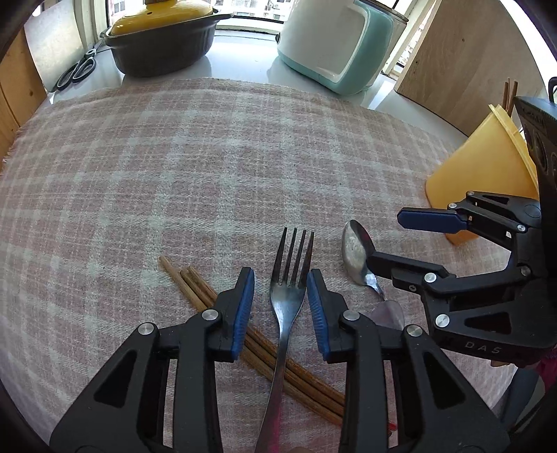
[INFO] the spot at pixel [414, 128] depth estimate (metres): 0.28
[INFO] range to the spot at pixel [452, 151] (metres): 0.29
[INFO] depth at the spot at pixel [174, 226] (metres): 0.14
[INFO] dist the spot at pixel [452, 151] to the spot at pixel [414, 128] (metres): 0.11
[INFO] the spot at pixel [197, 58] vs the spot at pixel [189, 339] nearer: spot at pixel [189, 339]
